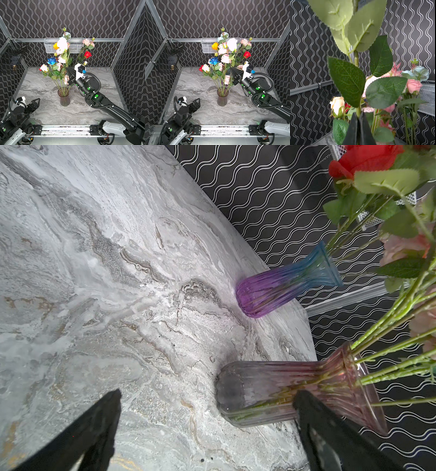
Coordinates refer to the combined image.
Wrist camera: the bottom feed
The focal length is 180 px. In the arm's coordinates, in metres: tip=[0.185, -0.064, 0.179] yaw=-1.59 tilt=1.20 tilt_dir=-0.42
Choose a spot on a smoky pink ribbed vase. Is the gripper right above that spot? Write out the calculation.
Smoky pink ribbed vase: pixel (277, 390)
Going straight down, the gripper lands at: (96, 412)
Gap right in the image: about 0.196 m
Gap up in the image: about 0.028 m
Image right, in the arm's axes = (cos(yaw), sin(yaw)) = (cos(-1.59), sin(-1.59)) = (-0.019, -1.000)
Image up, in the arm's axes = (-sin(yaw), cos(yaw)) = (1.000, -0.019)
Move = gap right * image right + gap up * image up = 0.196 * (-0.019, -1.000) + 0.028 * (1.000, -0.019) = (0.024, -0.197) m
New position = tip + move = (0.185, -0.064) + (0.024, -0.197) = (0.209, -0.261) m
Length of the move = sqrt(0.024^2 + (-0.197)^2) = 0.198 m
Lined up (within 0.02 m)? 0.198 >= 0.02, so no
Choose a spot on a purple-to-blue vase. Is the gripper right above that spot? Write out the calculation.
Purple-to-blue vase: pixel (277, 289)
Going straight down, the gripper lands at: (96, 412)
Gap right in the image: about 0.292 m
Gap up in the image: about 0.245 m
Image right, in the arm's axes = (cos(yaw), sin(yaw)) = (cos(-1.59), sin(-1.59)) = (-0.019, -1.000)
Image up, in the arm's axes = (-sin(yaw), cos(yaw)) = (1.000, -0.019)
Move = gap right * image right + gap up * image up = 0.292 * (-0.019, -1.000) + 0.245 * (1.000, -0.019) = (0.239, -0.297) m
New position = tip + move = (0.185, -0.064) + (0.239, -0.297) = (0.424, -0.361) m
Length of the move = sqrt(0.239^2 + (-0.297)^2) = 0.381 m
Lined up (within 0.02 m)? 0.381 >= 0.02, so no
